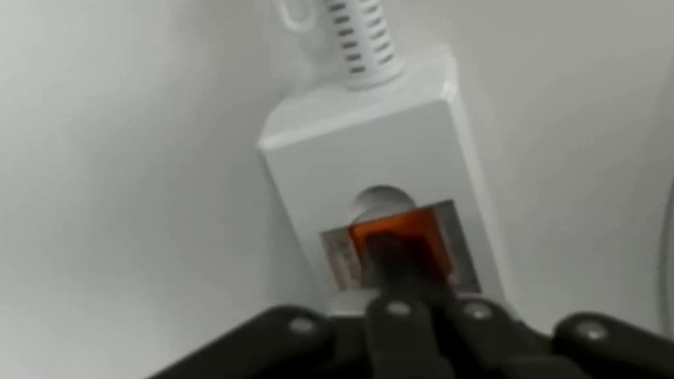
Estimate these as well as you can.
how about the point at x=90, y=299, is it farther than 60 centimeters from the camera No.
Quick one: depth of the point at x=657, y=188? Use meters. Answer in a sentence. Measured from the camera, the point at x=657, y=188 is 0.202 meters away.
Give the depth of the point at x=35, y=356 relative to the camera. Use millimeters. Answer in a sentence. Looking through the camera, the point at x=35, y=356 is about 252 millimeters away.
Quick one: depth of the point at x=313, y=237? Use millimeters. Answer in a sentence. The point at x=313, y=237 has a depth from the camera of 182 millimeters.
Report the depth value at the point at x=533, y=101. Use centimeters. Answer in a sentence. Seen from the camera, the point at x=533, y=101 lies at a depth of 19.5 centimeters.
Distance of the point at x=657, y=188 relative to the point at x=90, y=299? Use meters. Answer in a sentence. The distance from the point at x=90, y=299 to the point at x=657, y=188 is 0.183 meters.
